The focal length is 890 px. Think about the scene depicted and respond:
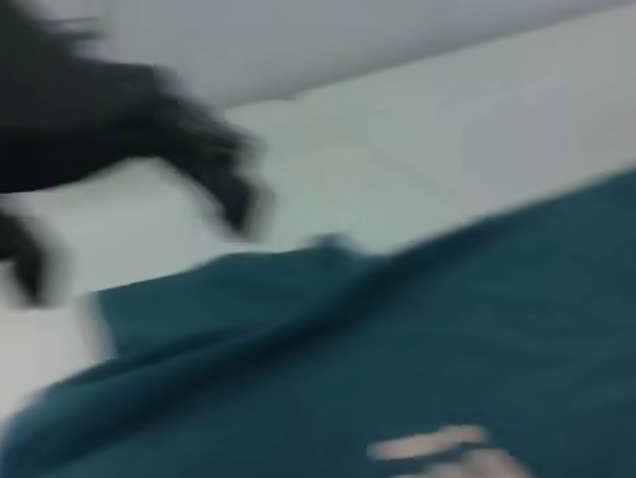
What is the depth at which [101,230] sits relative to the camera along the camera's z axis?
691 millimetres

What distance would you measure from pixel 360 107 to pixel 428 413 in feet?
1.499

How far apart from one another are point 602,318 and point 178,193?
1.159ft

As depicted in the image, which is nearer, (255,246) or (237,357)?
(237,357)

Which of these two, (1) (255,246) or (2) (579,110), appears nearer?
(1) (255,246)

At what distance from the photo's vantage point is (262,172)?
30.26 inches

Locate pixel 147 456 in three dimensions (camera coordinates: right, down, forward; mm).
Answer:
(-88, 112, 468)

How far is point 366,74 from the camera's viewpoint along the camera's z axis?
971 millimetres

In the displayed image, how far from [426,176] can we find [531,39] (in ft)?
1.239

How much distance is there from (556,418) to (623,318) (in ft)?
0.341

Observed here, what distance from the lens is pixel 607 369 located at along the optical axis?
0.515m

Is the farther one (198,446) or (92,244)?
(92,244)

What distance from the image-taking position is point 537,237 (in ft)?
2.125

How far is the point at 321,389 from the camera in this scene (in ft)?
1.670

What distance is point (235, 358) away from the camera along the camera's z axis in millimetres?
530

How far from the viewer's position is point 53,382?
0.525m

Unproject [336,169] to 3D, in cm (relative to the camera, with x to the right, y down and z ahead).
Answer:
(1.6, -6.0, 76.6)
